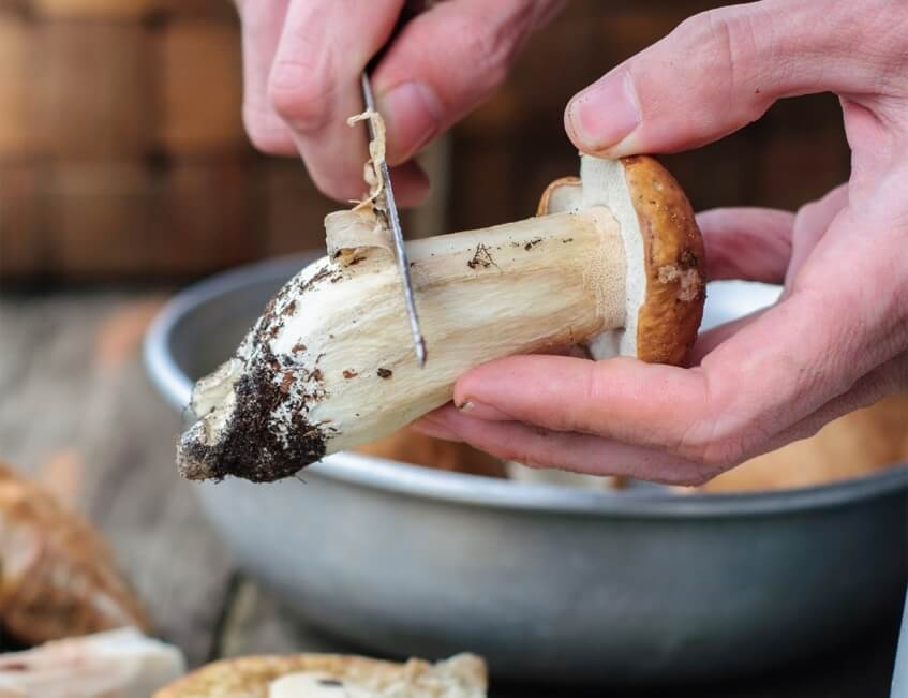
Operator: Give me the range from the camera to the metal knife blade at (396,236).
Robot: 391 millimeters, roughly.
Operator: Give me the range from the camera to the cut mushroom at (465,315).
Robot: 424 millimeters, roughly.
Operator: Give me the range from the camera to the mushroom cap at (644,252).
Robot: 418 millimeters, roughly.
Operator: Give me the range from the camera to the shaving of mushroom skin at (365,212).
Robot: 411 millimeters, roughly.
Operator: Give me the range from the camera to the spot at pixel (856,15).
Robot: 393 millimeters, roughly.
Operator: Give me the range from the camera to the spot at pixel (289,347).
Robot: 417 millimeters, roughly.
